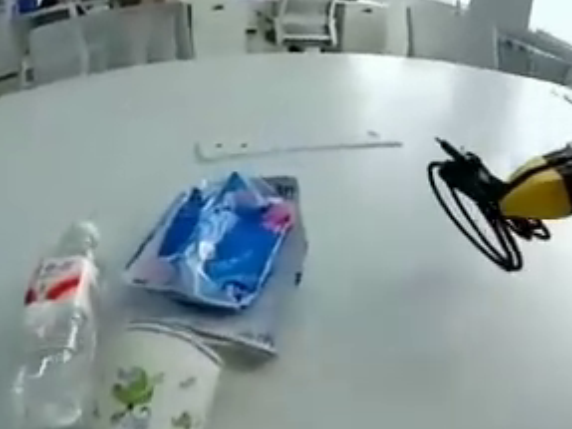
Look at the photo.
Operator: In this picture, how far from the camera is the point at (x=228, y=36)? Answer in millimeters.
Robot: About 3046 millimeters
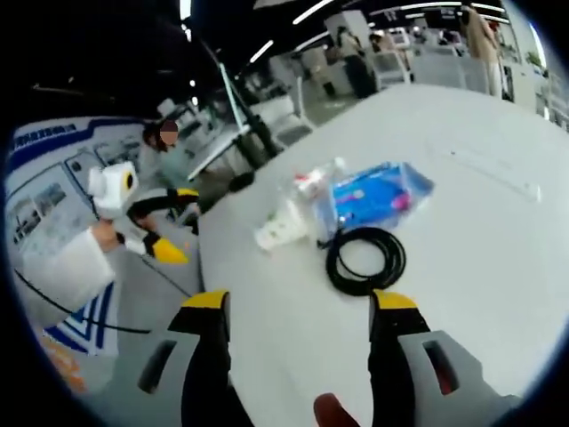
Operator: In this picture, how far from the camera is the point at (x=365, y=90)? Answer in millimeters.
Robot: About 2870 millimeters
